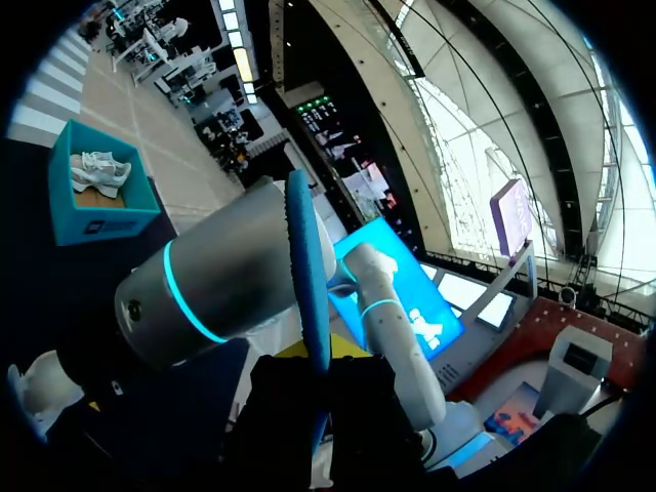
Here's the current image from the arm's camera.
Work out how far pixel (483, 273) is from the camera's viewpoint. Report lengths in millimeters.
Around 3931 millimeters.

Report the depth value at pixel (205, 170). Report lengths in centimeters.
Around 448.4 centimeters.

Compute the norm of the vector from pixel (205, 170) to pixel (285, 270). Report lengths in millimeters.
Around 5618 millimeters.

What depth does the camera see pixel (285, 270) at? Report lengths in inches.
Around 5.1 inches.

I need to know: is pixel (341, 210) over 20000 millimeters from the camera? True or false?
False.

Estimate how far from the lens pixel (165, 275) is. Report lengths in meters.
Around 0.113 meters.

